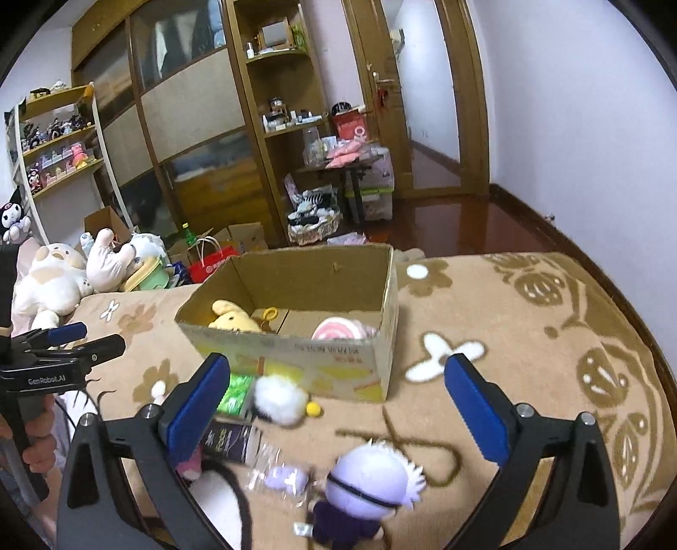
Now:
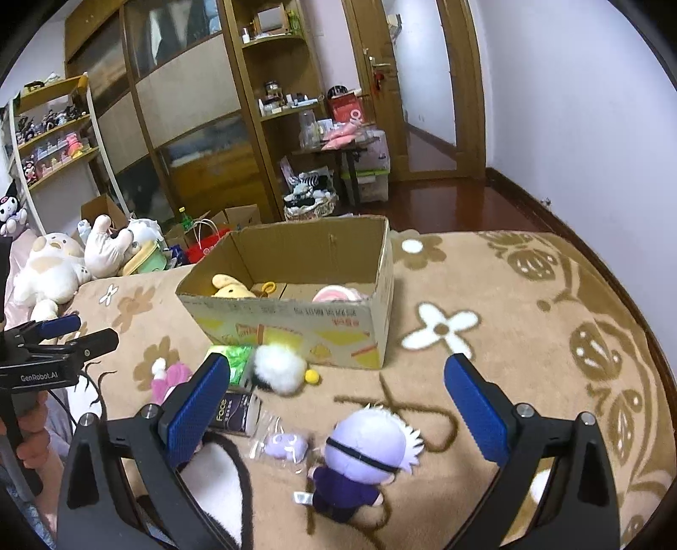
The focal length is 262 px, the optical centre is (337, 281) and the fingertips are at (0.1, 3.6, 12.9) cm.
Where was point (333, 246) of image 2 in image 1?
[336, 273]
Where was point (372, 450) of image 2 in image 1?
[373, 487]
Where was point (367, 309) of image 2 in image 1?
[371, 348]
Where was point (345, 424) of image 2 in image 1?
[347, 461]
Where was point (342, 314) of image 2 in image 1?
[344, 352]
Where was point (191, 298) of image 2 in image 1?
[190, 327]
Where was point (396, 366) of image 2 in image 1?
[400, 400]
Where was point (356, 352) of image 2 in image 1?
[359, 387]
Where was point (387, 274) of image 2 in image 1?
[391, 304]
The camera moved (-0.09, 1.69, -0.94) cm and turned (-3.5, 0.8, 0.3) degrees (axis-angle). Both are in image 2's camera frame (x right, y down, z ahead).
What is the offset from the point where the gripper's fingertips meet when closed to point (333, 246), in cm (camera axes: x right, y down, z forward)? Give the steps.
Same point in image 1: (336, 273)
Lens distortion: too large to triangulate
Estimated depth ≈ 35.1 cm
Right of the camera = (x − centre x) × depth ÷ focal length = (333 − 337) × 35.1 ÷ 262 = -0.5 cm
Down from the camera = (y − centre y) × depth ÷ focal length = (246 − 281) × 35.1 ÷ 262 = -4.7 cm
Offset = (right, down, depth) − fingertips = (-0.5, -4.7, 35.1) − (0.1, 3.6, 12.9) = (-0.6, -8.3, 22.2) cm
Between the fingers? no
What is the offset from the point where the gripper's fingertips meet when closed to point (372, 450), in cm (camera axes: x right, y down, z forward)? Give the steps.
Same point in image 1: (373, 487)
Lens distortion: too large to triangulate
Estimated depth ≈ 16.7 cm
Right of the camera ≈ 2.6 cm
Down from the camera ≈ 12.8 cm
Offset = (right, down, depth) − fingertips = (2.6, 12.8, 16.7) − (0.1, 3.6, 12.9) = (2.5, 9.2, 3.8) cm
Between the fingers? no
